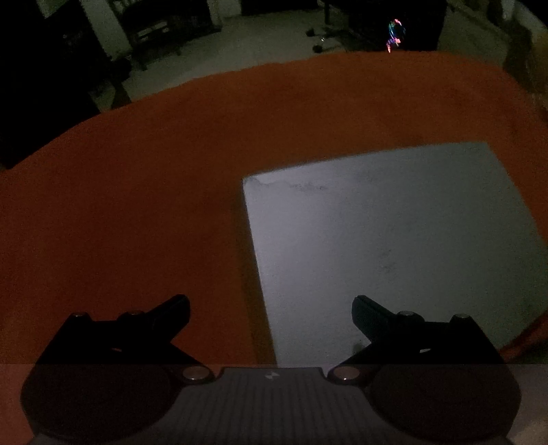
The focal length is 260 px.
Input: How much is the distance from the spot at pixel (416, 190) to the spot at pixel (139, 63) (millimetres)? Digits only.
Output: 2395
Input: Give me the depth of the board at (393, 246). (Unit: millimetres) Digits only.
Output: 243
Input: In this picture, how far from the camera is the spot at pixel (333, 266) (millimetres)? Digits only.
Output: 243
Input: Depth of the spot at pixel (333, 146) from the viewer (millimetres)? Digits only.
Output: 332
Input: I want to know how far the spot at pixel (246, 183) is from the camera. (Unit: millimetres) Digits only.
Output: 297
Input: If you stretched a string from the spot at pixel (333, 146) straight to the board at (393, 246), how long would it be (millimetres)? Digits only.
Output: 167
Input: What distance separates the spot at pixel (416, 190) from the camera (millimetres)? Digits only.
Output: 269
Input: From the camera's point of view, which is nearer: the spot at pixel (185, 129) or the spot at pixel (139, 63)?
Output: spot at pixel (185, 129)
